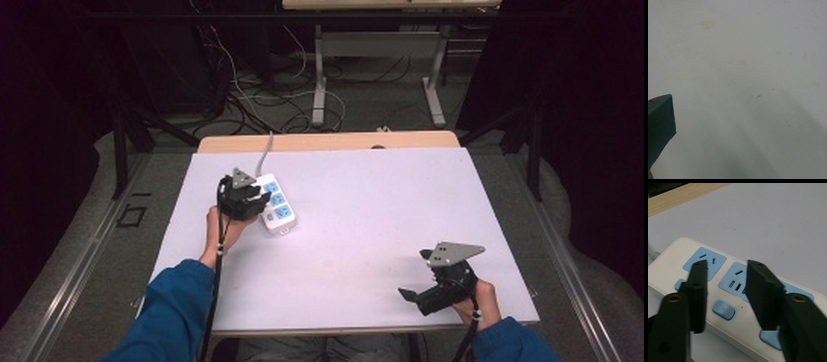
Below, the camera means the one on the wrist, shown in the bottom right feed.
Q1. I need the width of the blue button at column 724, row 309. Use inches.
A1. 0.5

Q2. The length of the blue button at column 724, row 309 is what? Use inches.
A2. 0.7

Q3. how far away is the blue button at column 724, row 309 from the strip at column 665, row 270
Use inches.
A3. 2.8

Q4. Depth reading at the blue socket at column 737, row 281? Use inches.
A4. 5.8

